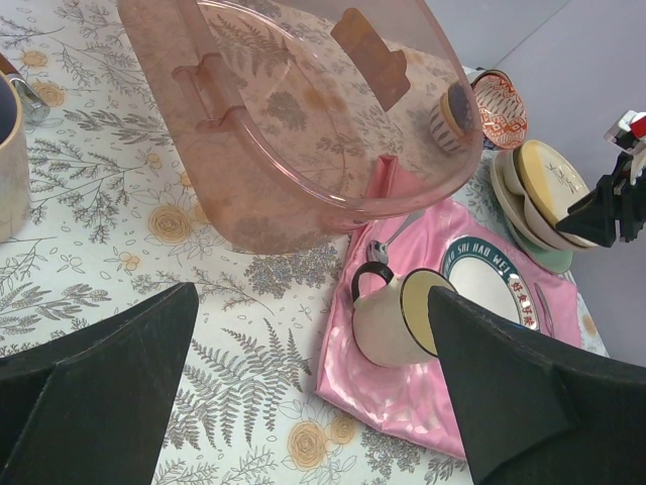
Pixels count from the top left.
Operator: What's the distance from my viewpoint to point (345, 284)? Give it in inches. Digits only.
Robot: 16.9
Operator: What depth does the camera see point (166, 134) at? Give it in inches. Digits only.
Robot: 15.8
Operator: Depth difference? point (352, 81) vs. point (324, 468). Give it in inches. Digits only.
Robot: 7.9
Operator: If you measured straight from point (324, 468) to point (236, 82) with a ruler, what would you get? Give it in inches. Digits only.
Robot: 17.0
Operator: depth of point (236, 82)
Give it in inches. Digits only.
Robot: 19.0
